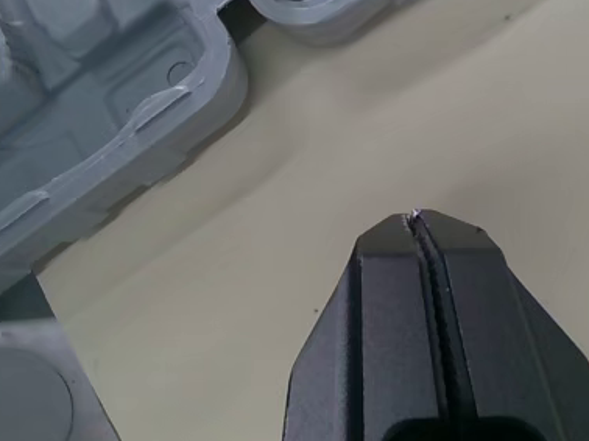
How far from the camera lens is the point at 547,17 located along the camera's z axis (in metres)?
0.14

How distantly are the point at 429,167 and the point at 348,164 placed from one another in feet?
0.07

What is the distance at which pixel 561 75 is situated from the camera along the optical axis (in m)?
0.14

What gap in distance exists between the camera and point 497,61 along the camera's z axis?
143mm

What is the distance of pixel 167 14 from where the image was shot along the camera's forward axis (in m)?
0.16

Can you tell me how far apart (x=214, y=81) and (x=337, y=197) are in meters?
0.04

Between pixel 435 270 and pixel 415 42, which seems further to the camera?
pixel 415 42

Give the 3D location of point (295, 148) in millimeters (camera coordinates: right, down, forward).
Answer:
(0, -18, 155)

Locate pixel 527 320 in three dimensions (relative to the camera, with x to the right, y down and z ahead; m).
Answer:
(0.026, 0.011, 0.066)

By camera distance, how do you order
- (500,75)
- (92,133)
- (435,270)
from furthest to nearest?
(92,133) → (500,75) → (435,270)

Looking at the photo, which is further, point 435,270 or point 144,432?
point 144,432

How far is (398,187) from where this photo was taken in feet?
0.48

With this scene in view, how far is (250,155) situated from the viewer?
0.16 metres

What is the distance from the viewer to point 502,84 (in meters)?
0.14

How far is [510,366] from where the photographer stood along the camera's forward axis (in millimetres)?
61

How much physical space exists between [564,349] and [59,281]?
0.14 m

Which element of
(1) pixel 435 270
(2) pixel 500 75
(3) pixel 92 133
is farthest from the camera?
(3) pixel 92 133

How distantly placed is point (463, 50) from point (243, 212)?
69mm

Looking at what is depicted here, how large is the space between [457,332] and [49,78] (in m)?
0.14

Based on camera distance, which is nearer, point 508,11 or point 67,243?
point 508,11

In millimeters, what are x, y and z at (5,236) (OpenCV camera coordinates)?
(-67, 3, 150)

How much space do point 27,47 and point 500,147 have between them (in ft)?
0.42

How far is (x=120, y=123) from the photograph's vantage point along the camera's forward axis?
0.529 feet
